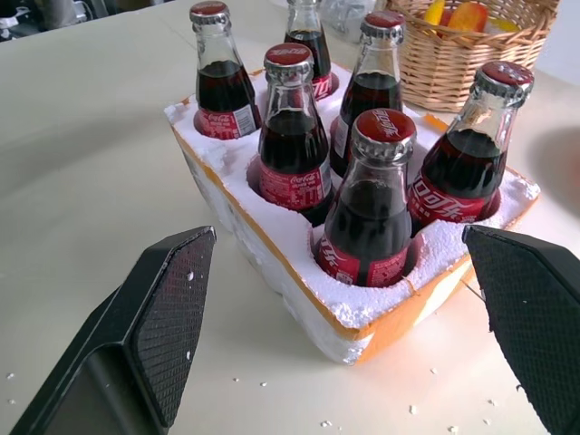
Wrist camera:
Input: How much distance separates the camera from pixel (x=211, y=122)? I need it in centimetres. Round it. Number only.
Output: 27
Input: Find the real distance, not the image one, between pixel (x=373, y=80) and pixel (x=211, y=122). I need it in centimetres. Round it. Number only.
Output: 12
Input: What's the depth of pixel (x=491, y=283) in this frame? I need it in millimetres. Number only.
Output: 88
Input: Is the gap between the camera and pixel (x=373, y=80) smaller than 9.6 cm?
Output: no
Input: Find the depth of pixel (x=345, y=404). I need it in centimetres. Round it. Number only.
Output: 24
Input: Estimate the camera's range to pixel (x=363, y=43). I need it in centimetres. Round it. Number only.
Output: 23
